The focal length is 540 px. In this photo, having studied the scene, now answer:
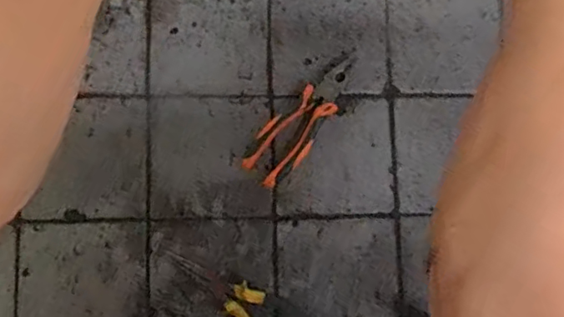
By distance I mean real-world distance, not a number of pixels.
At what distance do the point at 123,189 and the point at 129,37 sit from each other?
7.88 inches

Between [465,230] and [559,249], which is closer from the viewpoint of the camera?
[559,249]

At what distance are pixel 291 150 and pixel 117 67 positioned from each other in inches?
9.89

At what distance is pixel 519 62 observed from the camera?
25.7 centimetres

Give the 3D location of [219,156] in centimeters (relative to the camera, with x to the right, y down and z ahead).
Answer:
(-7.9, -0.3, 68.5)

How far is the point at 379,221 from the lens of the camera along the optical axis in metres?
0.69

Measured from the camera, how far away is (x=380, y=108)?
0.71 metres

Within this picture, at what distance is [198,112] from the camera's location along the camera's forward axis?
695 millimetres

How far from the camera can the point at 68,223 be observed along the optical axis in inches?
26.15

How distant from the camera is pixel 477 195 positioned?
0.28 meters

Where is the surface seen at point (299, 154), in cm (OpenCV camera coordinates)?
(2.3, -0.5, 68.1)

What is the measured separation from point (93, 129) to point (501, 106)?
21.67 inches

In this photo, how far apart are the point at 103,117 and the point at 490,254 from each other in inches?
21.44

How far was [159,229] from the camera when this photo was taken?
671 millimetres

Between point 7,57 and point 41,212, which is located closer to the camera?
point 7,57

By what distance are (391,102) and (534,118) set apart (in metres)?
0.46

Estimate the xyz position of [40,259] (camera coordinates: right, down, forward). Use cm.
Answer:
(-29.2, 12.1, 65.2)

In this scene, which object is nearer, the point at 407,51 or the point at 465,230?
the point at 465,230

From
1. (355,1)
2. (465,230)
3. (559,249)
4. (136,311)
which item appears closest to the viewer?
(559,249)

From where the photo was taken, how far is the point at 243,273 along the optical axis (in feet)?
2.19

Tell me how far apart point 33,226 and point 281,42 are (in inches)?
15.18

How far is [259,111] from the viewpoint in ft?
2.27

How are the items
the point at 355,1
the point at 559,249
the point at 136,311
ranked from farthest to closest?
the point at 355,1 → the point at 136,311 → the point at 559,249
